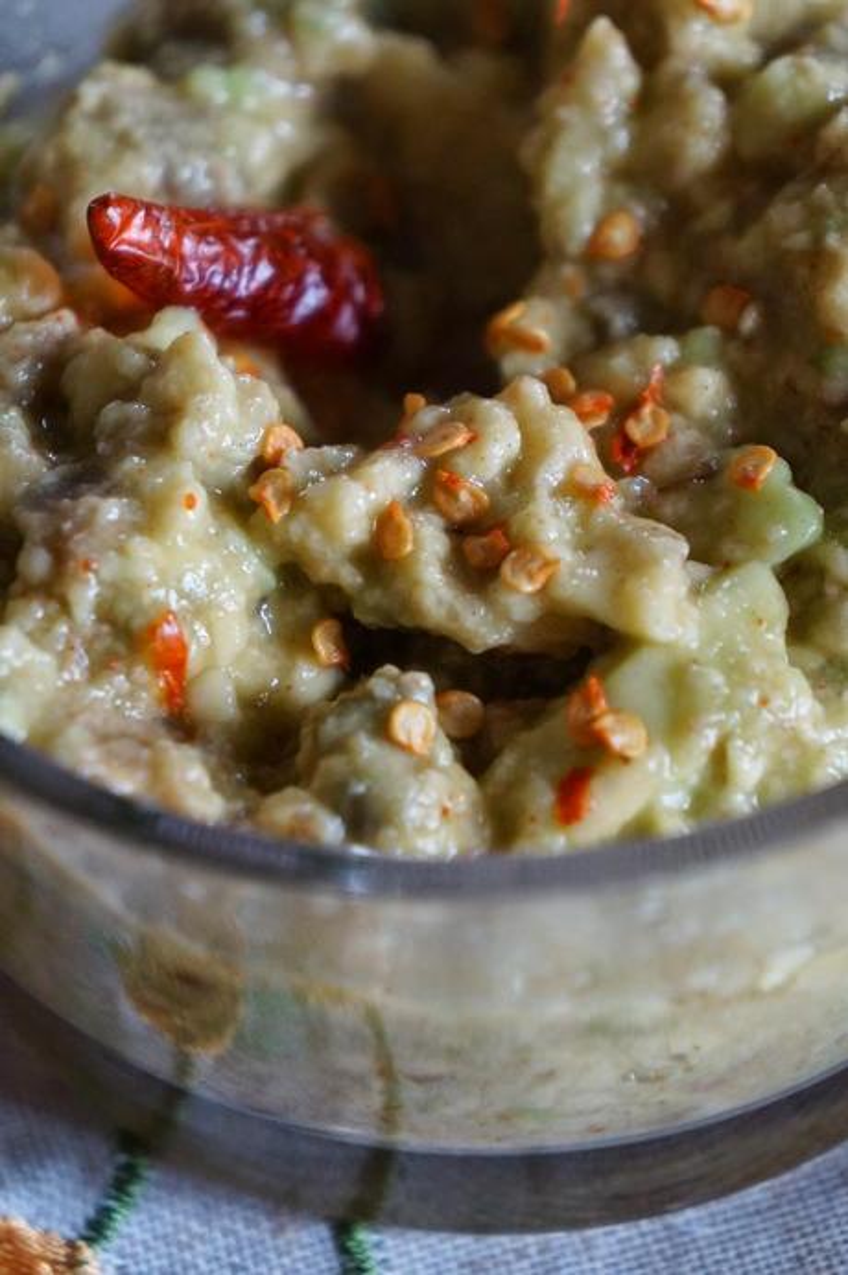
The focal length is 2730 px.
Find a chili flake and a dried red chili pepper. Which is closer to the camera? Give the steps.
Chili flake: pixel (168, 660), depth ≈ 17.8 cm
Dried red chili pepper: pixel (244, 271), depth ≈ 20.3 cm
Depths: 17.8 < 20.3
Closer: chili flake
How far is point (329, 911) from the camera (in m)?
0.162
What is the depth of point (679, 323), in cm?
20.0
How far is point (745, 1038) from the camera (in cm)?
17.9
